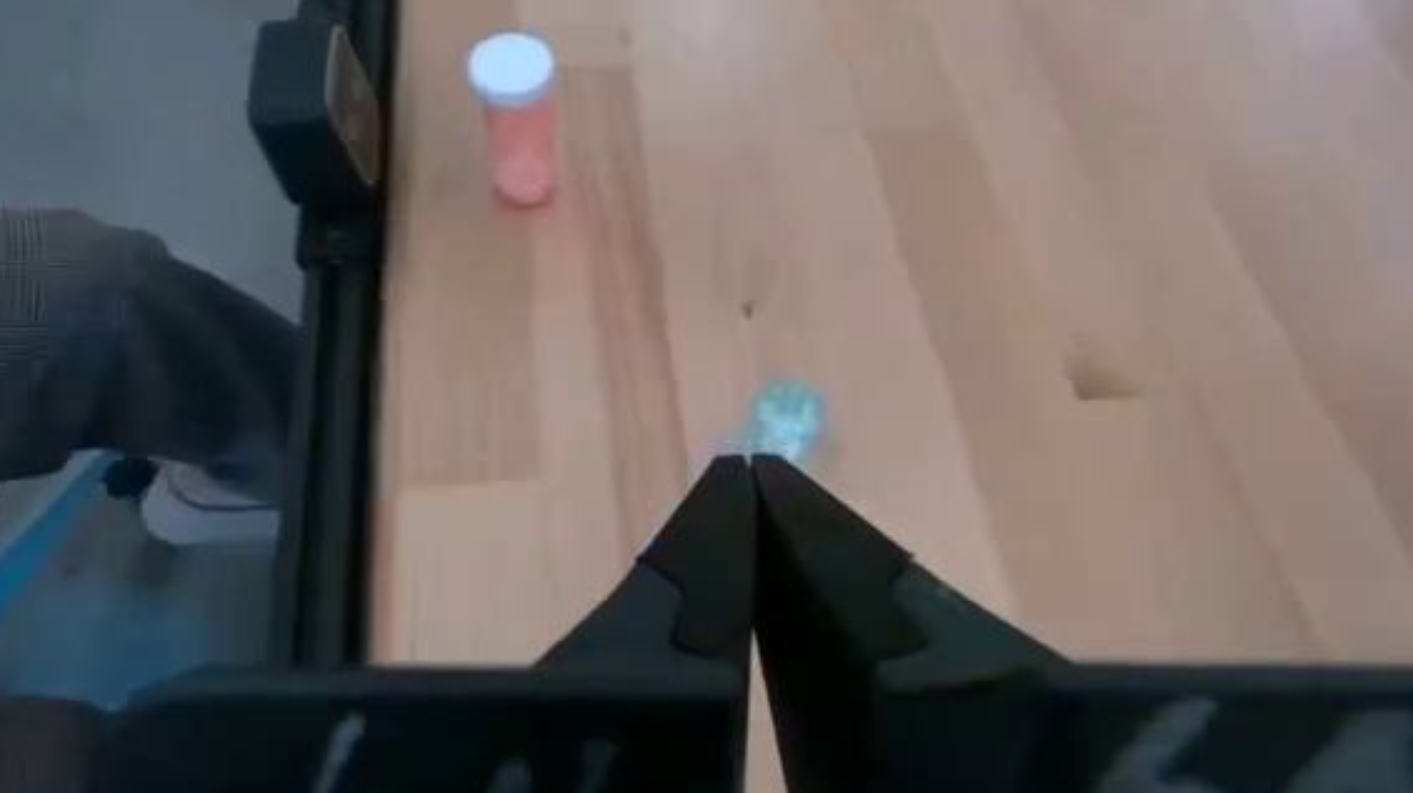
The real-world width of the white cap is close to 2.7 cm.
